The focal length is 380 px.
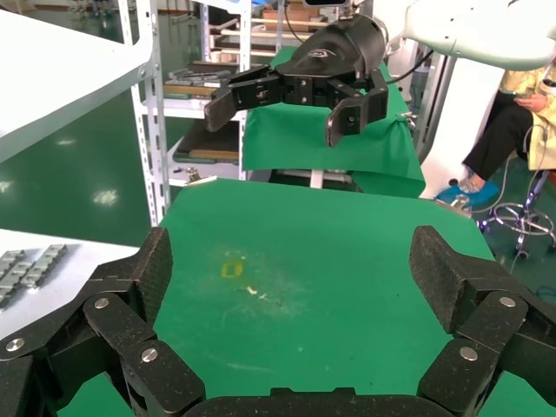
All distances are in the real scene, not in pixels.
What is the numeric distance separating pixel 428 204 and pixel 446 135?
1.253 m

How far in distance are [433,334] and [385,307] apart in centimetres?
7.1

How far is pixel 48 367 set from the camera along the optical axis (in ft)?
0.301

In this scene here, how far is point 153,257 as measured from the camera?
0.133m

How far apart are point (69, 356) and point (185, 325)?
16.46 inches

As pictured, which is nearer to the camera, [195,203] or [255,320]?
[255,320]

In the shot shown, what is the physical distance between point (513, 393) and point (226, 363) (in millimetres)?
343

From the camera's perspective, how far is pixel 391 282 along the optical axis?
0.593 metres

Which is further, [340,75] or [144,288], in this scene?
[340,75]

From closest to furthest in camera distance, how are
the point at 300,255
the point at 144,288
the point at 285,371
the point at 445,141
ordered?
the point at 144,288 → the point at 285,371 → the point at 300,255 → the point at 445,141

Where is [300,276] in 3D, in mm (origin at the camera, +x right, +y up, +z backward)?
(34, -106, -587)

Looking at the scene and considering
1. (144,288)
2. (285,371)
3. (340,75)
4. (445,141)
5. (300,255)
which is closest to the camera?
(144,288)

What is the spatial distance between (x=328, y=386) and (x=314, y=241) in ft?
0.874

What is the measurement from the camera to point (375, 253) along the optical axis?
0.648m

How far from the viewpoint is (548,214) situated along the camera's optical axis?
2.514 metres

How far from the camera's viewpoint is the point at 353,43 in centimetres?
35.8

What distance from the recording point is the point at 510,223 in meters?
2.306

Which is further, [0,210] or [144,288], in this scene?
[0,210]

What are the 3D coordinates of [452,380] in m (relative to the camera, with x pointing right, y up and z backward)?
(0.036, -0.036, -0.079)

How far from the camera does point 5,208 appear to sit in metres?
1.960

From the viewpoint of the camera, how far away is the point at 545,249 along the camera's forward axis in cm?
219.8

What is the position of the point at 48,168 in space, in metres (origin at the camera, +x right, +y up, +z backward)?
(-1.453, 0.255, -2.324)

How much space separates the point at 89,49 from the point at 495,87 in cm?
176.4
